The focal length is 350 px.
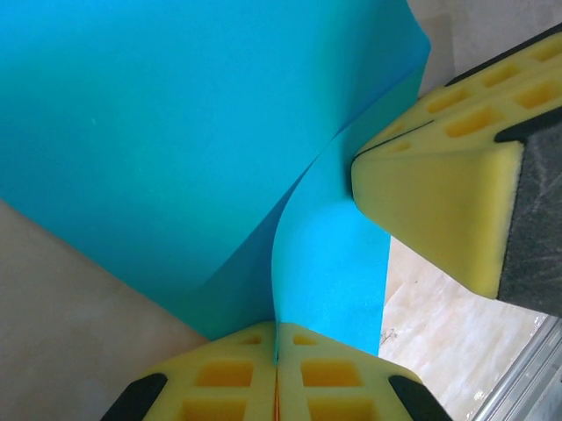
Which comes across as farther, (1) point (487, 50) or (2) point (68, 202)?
(1) point (487, 50)

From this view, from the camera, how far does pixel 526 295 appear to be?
68 mm

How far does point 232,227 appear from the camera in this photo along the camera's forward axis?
7.8 centimetres

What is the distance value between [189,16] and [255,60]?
0.050 ft

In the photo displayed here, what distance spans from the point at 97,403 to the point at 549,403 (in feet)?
1.170

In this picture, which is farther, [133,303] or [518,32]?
[518,32]

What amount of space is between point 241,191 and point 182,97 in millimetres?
23

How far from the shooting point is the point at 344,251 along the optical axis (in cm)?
9.9

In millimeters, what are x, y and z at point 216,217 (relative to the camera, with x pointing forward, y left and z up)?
(75, 13, -1)

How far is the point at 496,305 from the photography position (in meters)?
0.175

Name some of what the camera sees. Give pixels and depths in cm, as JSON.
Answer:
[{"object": "sheet", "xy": [176, 132], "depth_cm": 6.6}]

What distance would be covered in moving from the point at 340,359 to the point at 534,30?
5.49 inches

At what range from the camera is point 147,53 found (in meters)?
0.060

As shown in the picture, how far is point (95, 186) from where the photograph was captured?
6.1cm

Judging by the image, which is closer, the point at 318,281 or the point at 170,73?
the point at 170,73

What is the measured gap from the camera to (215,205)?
0.074 metres

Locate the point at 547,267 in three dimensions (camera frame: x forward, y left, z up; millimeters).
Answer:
(64, -51, -10)

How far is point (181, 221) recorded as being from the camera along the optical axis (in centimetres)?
7.1
